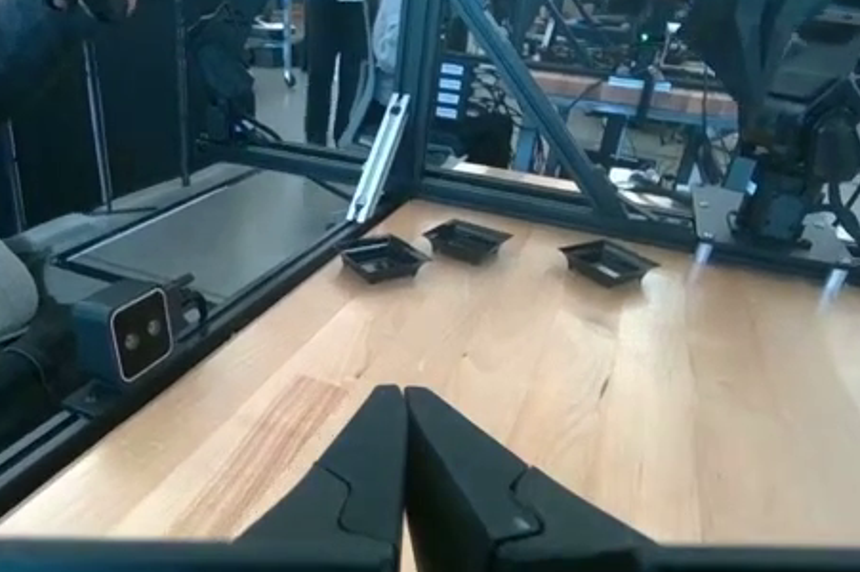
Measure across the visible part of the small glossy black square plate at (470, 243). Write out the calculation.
Real size: about 6.2 cm
Edge pixels: (431, 231), (497, 250)
Size in the image = sqrt((497 - 431)^2 + (250 - 231)^2) = 69 px
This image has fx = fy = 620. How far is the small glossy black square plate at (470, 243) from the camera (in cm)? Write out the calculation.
Depth = focal length * real size / size in the image = 620 * 6.2 / 69 = 55.7 cm
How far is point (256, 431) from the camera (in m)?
0.322
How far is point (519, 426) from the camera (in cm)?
34.0
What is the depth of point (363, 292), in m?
0.475
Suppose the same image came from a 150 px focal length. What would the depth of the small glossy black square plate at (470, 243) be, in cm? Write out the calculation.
Depth = focal length * real size / size in the image = 150 * 6.2 / 69 = 13.5 cm
